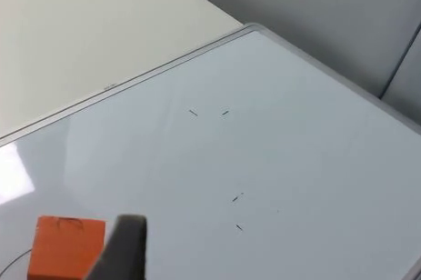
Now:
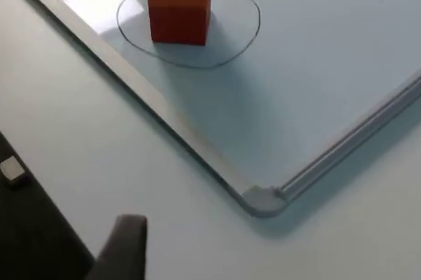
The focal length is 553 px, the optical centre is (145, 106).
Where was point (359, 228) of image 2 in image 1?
out of view
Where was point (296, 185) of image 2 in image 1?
out of view
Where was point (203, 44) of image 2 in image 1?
out of view
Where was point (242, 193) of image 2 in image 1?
out of view
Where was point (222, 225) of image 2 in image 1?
out of view
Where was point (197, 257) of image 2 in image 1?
out of view
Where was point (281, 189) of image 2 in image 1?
out of view
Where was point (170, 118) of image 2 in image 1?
out of view
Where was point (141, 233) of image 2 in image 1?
on the gripper
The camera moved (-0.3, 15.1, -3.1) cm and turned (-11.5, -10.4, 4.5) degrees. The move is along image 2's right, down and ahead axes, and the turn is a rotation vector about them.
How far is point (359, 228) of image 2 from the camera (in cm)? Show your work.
Same point in image 1: out of view, so can't triangulate
Depth by eye ≈ 40.3 cm
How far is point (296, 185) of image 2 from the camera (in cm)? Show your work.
Same point in image 1: out of view, so can't triangulate
Depth by eye ≈ 41.9 cm
